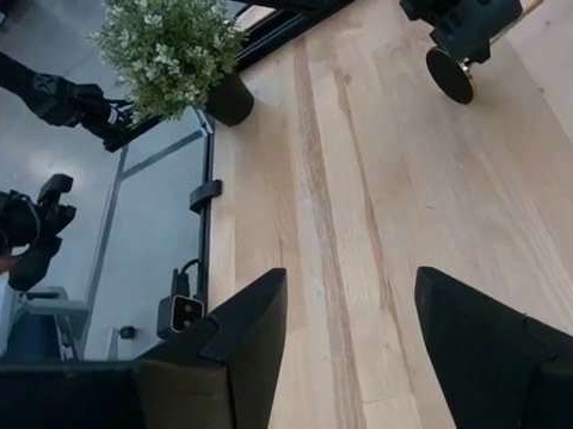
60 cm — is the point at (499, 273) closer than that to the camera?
Yes.
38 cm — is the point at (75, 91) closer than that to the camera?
No.
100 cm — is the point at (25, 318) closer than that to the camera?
No.
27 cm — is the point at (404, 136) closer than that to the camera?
No.
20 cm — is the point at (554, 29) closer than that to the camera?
No.
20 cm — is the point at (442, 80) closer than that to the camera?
No.
